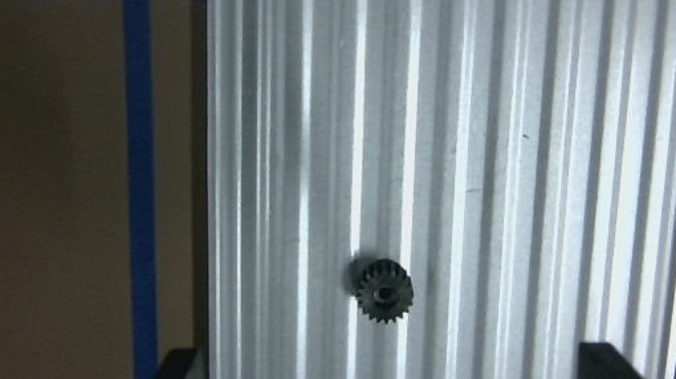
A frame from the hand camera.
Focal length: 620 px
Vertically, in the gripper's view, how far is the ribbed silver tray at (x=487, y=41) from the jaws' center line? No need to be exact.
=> You need 0.09 m up.
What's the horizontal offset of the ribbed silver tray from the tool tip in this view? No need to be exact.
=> That's 0.04 m to the right.
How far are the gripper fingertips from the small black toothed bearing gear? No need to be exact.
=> Looks like 0.08 m.
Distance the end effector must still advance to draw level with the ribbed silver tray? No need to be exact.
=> Roughly 0.08 m ahead of the tips.
